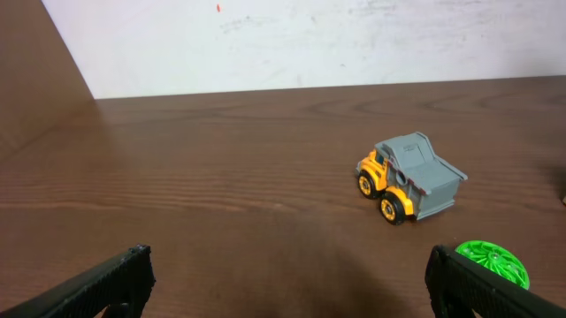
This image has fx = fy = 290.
Q1. If the image is split into two equal columns numbered 0 and 1 from the left, which holds the truck, column 1 or column 0?
A1. column 1

Q2. Cropping in from just one edge, from which edge, bottom or top, would the green disc survive longer than the truck?
A2. top

Q3. Which half of the picture would contain the truck, left or right, after a flip that keeps the top and bottom edges where they are?
A3. left

Q4. Measuring the gap starting at the gripper and ending at the green disc, which direction would the ruler point, from the camera's view, right or left?
A4. right

